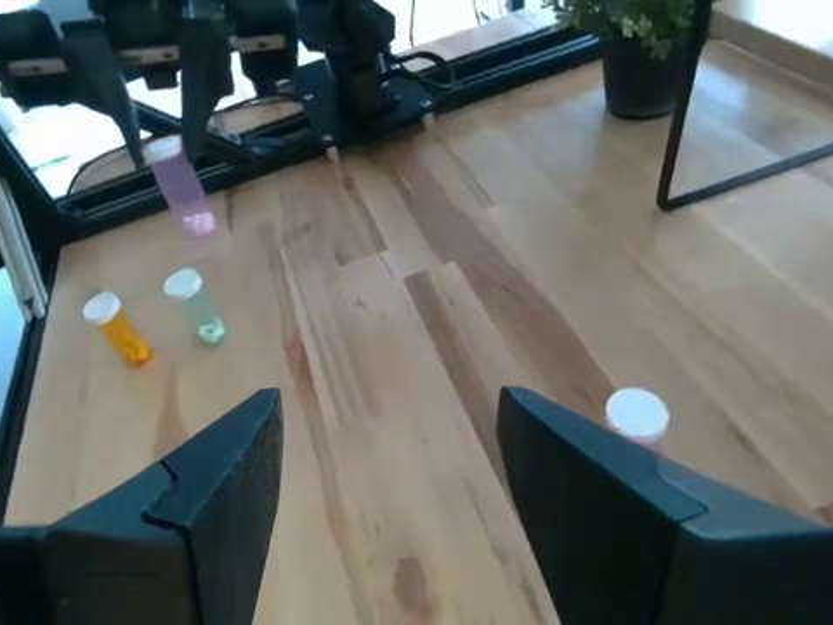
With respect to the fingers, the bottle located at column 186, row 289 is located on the left.
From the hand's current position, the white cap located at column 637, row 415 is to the right.
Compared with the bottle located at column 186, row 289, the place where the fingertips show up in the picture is lower.
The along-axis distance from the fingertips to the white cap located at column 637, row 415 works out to 13.1 cm.
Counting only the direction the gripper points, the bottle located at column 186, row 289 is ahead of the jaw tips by 29.0 cm.
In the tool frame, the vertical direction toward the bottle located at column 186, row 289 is down.
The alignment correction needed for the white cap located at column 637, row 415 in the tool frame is 12.4 cm to the right and 8.0 cm down.
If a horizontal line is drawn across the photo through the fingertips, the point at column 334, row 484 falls below it.
